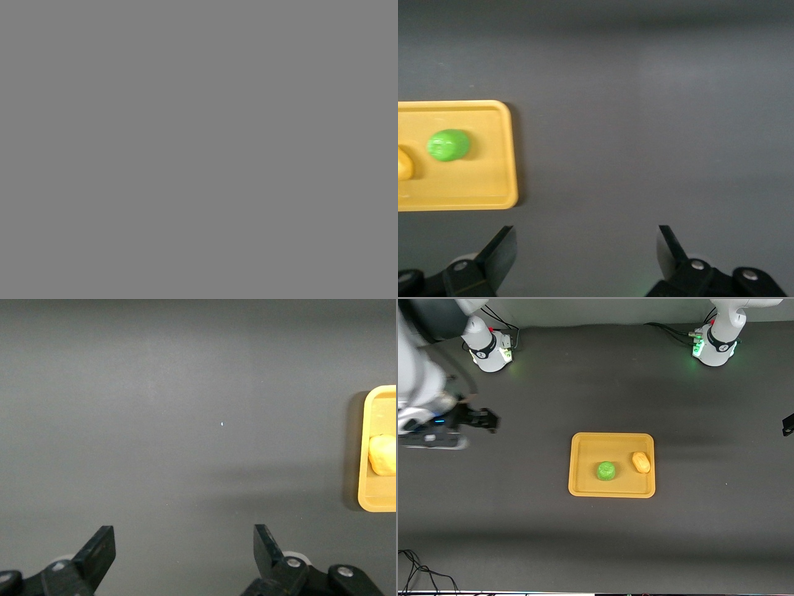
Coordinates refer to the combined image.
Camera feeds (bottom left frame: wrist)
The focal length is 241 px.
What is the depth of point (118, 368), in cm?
50.8
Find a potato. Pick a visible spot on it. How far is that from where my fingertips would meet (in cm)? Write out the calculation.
Where the fingertips would meet: pixel (185, 540), depth ≈ 16.4 cm
Potato: pixel (384, 454), depth ≈ 47.2 cm
Ahead = object depth − fingertip depth = 47.2 − 16.4 = 30.8 cm
Right of the fingertips ≈ 37.7 cm
Down from the fingertips ≈ -5.5 cm
Total distance = √(ahead² + right² + down²) = √(30.8² + 37.7² + (-5.5)²) = 49.0 cm
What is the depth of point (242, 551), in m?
0.561
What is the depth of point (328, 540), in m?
0.551
